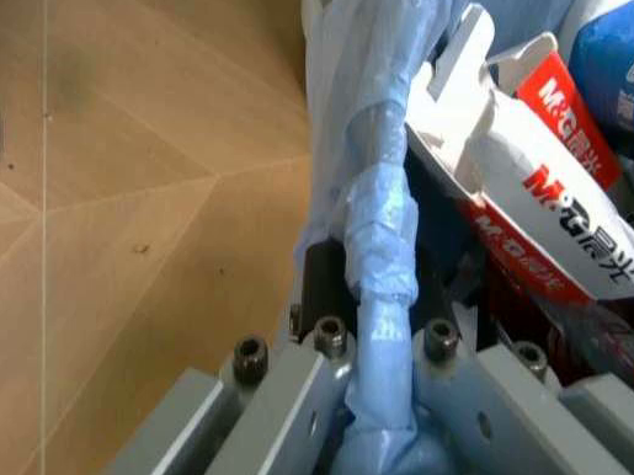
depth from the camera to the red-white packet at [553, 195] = 3.5 inches
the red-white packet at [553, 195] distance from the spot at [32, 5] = 28.5 inches
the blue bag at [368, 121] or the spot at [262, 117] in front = The blue bag at [368, 121]
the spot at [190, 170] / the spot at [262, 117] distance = 4.7 inches
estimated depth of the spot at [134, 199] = 19.2 inches
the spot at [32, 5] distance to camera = 23.0 inches
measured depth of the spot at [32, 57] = 21.6 inches
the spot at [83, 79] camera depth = 21.5 inches
